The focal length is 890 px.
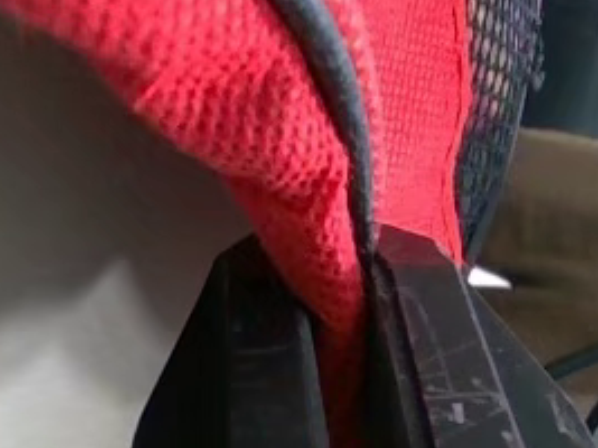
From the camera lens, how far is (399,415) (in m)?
0.069

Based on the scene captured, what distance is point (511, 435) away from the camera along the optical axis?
6.7cm

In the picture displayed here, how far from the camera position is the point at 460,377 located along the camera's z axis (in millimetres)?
70

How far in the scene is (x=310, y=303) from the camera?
74 mm

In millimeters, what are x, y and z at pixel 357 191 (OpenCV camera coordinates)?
(5, -3, 72)

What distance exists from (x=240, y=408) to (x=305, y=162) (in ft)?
0.060

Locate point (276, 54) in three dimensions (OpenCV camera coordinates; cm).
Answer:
(-0.2, -1.2, 6.0)

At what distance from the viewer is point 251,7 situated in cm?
5.8

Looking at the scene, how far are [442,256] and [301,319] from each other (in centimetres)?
1.8

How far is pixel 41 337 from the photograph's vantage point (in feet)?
0.378

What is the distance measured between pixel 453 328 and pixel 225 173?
0.92 inches

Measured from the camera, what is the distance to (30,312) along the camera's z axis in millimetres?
112

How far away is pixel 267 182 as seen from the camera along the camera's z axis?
0.214 feet

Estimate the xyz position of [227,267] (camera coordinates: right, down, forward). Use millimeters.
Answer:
(-6, 4, 77)

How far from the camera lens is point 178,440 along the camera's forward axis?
0.064 m
